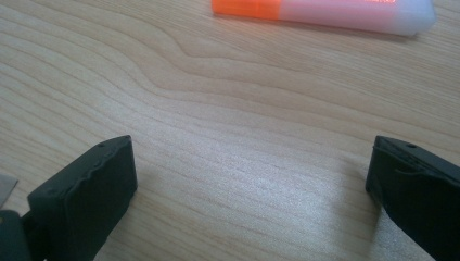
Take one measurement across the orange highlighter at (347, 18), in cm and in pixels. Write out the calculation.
Physical size ≈ 9.8 cm
Endpoints: (250, 18), (435, 18)
Apparent size = 435 − 250 = 185 px
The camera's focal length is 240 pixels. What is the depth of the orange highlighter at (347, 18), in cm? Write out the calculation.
Depth = focal length × physical size ÷ apparent size = 240 × 9.8 ÷ 185 = 12.7 cm
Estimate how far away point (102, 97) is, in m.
0.116
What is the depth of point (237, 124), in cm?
10.9
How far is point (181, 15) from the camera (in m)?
0.143
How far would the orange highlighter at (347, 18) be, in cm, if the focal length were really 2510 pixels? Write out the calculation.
Depth = focal length × physical size ÷ apparent size = 2510 × 9.8 ÷ 185 = 133.0 cm
